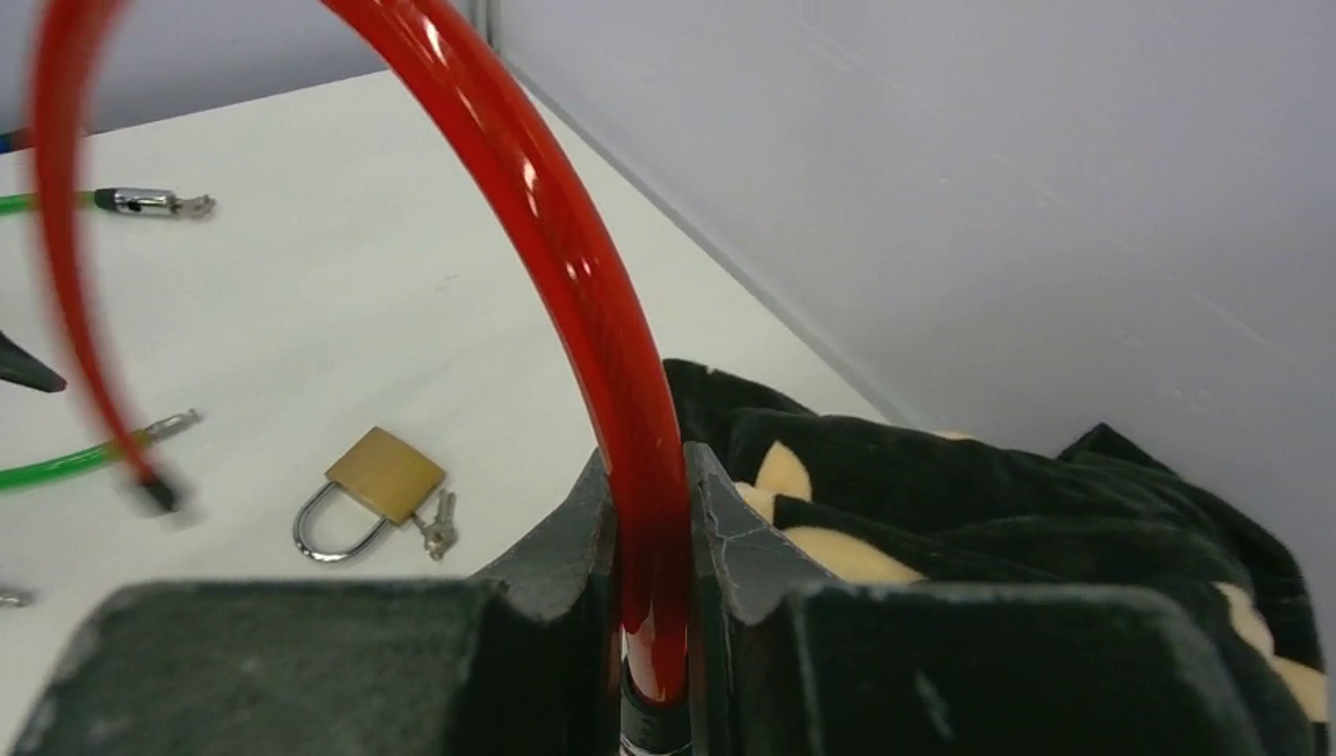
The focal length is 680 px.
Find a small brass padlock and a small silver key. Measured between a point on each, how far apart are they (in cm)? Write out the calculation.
Small brass padlock: pixel (386, 476), depth ≈ 48.7 cm
Small silver key: pixel (438, 531), depth ≈ 48.0 cm
Offset across the image ≈ 5.5 cm
Depth offset = 48.7 − 48.0 = 0.7 cm
Straight-line distance = √(offset across the image² + depth offset²) = √(5.5² + 0.7²) = 5.5 cm
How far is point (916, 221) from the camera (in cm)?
55.9
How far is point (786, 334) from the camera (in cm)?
67.0
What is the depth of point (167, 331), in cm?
53.7
